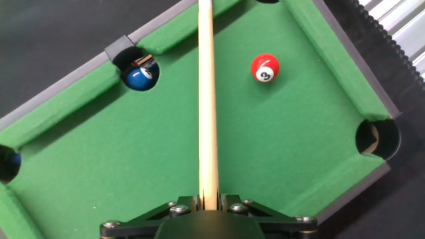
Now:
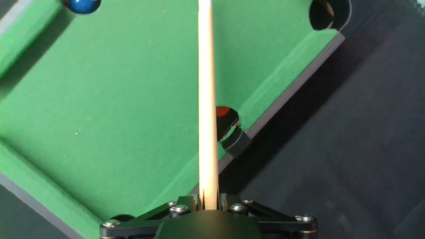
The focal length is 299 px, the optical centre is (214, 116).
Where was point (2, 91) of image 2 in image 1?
[33, 149]
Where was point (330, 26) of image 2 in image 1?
[373, 150]
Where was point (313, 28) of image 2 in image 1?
[358, 151]
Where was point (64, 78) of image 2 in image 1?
[99, 147]
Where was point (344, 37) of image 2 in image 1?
[389, 168]
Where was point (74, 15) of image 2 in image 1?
[127, 90]
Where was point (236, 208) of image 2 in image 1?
on the gripper
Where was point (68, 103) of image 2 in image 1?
[95, 173]
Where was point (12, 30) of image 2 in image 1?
[65, 94]
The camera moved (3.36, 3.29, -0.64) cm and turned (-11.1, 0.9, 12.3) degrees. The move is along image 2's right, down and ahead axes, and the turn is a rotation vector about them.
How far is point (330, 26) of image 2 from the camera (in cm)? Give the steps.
Same point in image 1: (373, 150)
Lens distortion: small
Corrected for the turn = (373, 150) rotated by (11.1, -0.9, -12.3) degrees = (366, 58)
Parallax in x = 366 − 330 = 36 px
Pixels from centre = 366 − 214 = 152 px
Depth = (focal length × move right − pixels from centre × move ahead) ÷ parallax = (299 × 3.36 − 152 × (-0.64)) ÷ 36 = (1004.64 − (-97.28)) ÷ 36 = 1101.92 ÷ 36 = 30.6 cm
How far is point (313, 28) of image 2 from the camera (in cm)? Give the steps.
Same point in image 1: (358, 151)
Lens distortion: small
Corrected for the turn = (358, 151) rotated by (11.1, -0.9, -12.3) degrees = (351, 62)
Parallax in x = 351 − 313 = 38 px
Pixels from centre = 351 − 214 = 137 px
Depth = (focal length × move right − pixels from centre × move ahead) ÷ parallax = (299 × 3.36 − 137 × (-0.64)) ÷ 38 = (1004.64 − (-87.68)) ÷ 38 = 1092.32 ÷ 38 = 28.7 cm
